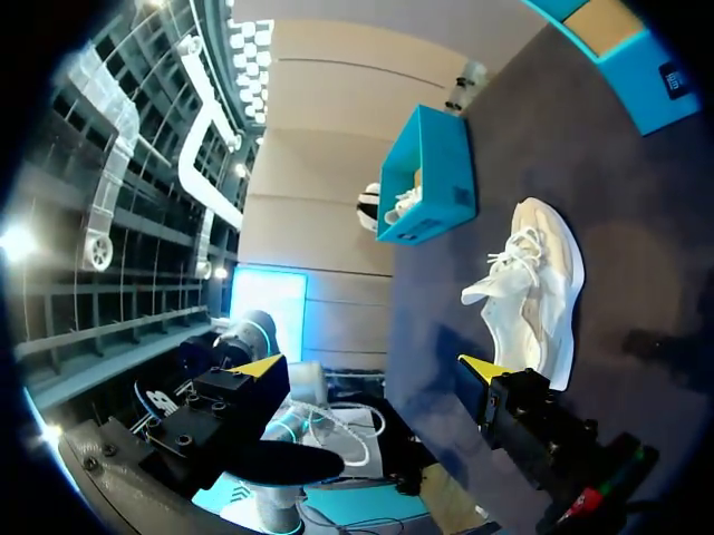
<question>Estimate the camera's range to the spot at (537, 168). (Unit: metres)</question>
<answer>0.30 m or so.</answer>
<question>How far into the scene is the spot at (327, 305), counting from the camera in metres?</question>
<answer>The depth is 2.06 m.</answer>
<question>So how far away from us is the spot at (218, 174) in this picture in metres?</question>
<answer>That's 4.80 m.</answer>
<question>How distant is the spot at (537, 168) from the spot at (219, 163) in metres?</question>
<answer>~6.75 m</answer>
